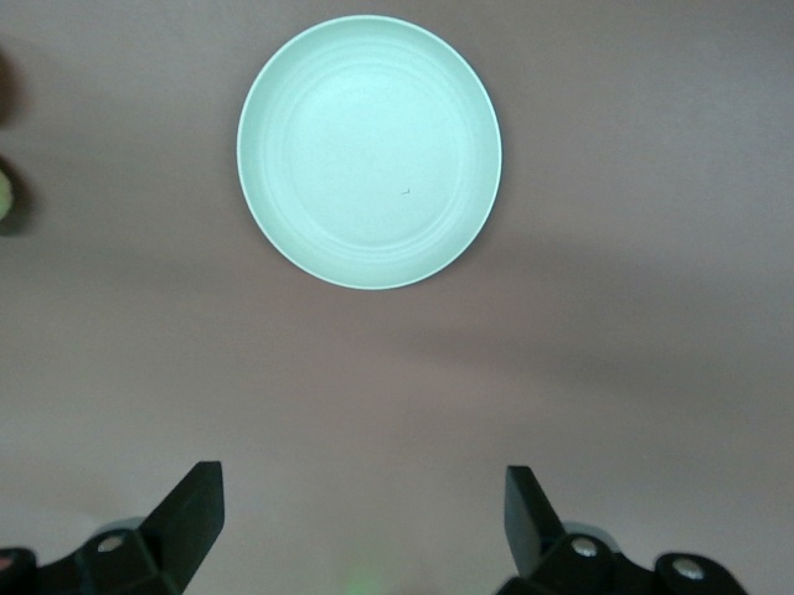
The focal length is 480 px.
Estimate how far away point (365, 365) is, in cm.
50.5
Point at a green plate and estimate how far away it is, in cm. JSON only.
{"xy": [370, 153], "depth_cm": 42.6}
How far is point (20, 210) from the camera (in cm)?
46.2
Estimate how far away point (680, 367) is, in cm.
49.3
